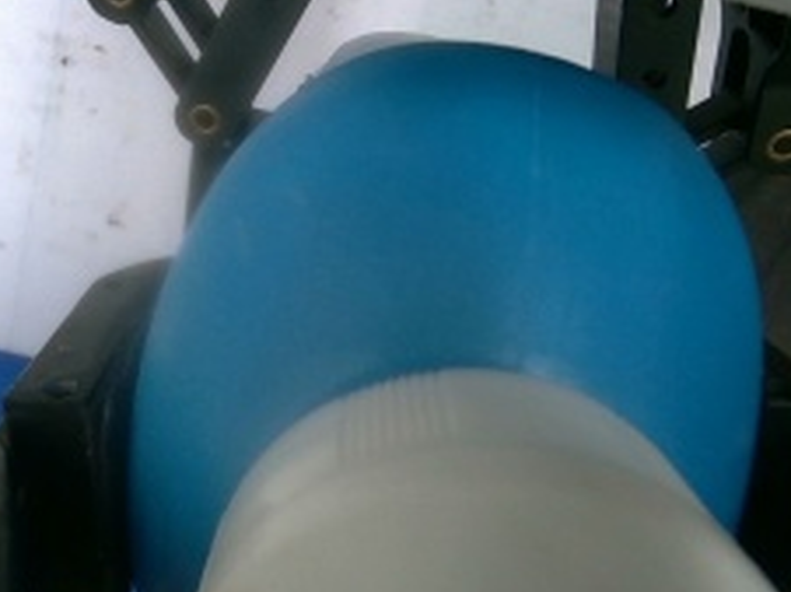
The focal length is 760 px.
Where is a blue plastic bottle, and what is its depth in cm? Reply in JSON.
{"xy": [463, 218], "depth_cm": 6.7}
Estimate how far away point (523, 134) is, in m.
0.07
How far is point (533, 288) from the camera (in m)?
0.07
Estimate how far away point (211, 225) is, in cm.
7.5
